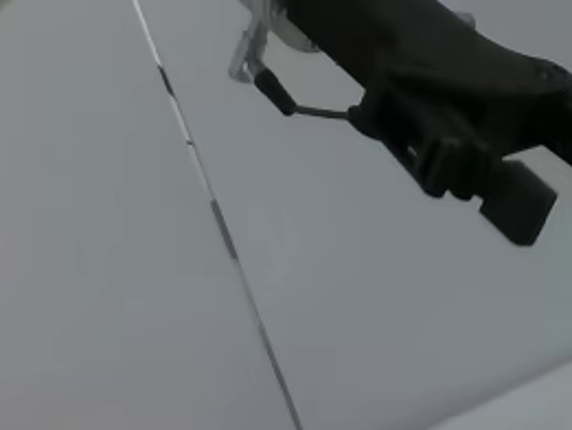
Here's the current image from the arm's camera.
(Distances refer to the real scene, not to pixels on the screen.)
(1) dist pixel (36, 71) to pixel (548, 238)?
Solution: Approx. 394 mm
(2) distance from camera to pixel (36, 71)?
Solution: Approx. 922 mm
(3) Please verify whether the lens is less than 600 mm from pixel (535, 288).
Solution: No
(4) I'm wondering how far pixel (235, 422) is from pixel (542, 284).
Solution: Approx. 249 mm
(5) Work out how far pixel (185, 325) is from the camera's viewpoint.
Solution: Approx. 948 mm
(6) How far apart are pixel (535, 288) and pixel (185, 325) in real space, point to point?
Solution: Approx. 263 mm
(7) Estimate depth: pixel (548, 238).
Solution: Approx. 998 mm
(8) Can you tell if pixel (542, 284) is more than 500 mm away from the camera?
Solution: Yes
